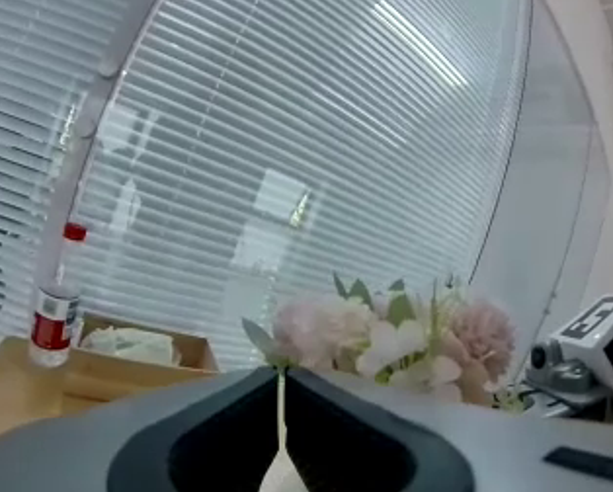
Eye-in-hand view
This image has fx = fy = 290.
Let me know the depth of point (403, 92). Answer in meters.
0.626 meters

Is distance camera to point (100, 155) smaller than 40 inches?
yes

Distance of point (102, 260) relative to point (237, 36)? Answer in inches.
17.8 inches

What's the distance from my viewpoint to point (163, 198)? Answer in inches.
17.6 inches

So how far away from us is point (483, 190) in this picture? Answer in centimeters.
85.2 centimeters

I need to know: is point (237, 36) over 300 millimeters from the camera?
yes

